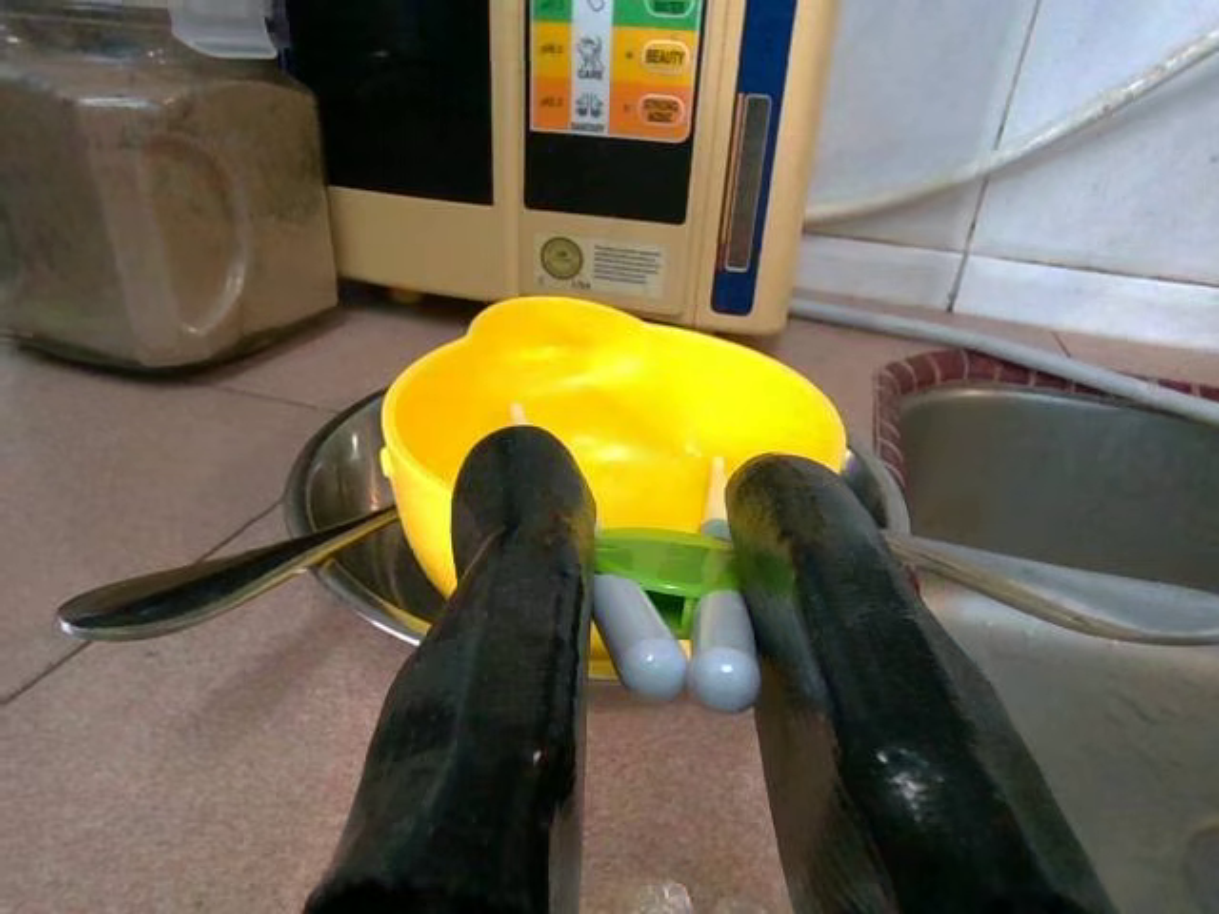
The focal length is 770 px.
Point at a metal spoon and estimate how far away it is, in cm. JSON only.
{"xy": [181, 593], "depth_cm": 14.8}
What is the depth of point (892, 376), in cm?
37.0
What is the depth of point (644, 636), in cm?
8.0
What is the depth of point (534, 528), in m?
0.08
